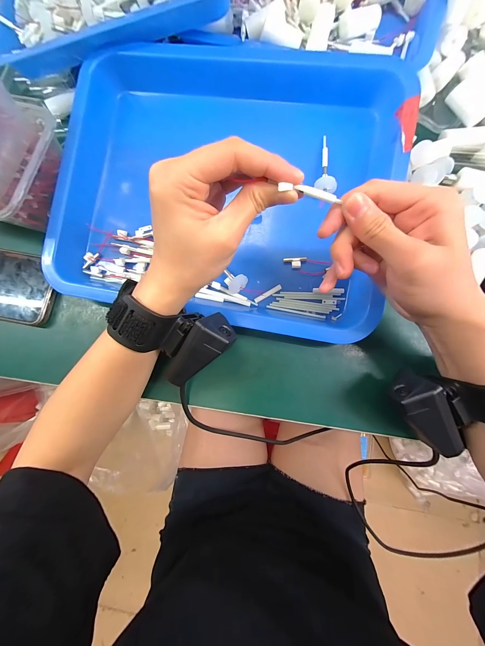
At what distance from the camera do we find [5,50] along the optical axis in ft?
0.848

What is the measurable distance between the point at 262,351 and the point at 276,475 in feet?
0.971

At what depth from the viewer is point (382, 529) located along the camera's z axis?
880 millimetres

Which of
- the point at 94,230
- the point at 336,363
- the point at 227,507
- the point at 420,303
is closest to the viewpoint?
the point at 420,303

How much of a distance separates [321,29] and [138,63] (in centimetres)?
19.5

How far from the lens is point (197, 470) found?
1.310ft

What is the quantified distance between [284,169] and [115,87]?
0.272m

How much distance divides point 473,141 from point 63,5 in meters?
0.440

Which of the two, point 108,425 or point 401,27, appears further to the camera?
point 401,27

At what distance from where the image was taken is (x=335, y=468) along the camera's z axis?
0.372m

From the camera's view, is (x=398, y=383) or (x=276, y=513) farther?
(x=276, y=513)

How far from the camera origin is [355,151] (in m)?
0.251

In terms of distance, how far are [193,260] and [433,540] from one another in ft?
4.106

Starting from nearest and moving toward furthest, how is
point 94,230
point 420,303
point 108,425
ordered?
point 420,303 < point 108,425 < point 94,230

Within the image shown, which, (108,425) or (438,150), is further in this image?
(438,150)

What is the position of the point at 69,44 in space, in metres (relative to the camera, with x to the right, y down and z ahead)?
(-0.175, -0.283, 0.242)

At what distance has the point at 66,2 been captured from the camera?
24.0 cm

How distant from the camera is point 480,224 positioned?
23.7cm

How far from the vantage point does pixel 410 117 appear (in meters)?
0.210

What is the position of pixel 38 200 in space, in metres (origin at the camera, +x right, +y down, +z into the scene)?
(-0.239, -0.143, 0.279)

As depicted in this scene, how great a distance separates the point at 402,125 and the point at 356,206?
13.9 centimetres

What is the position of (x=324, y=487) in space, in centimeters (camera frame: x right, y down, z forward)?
(12.7, 25.4, 36.9)

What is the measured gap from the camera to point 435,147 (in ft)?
0.803
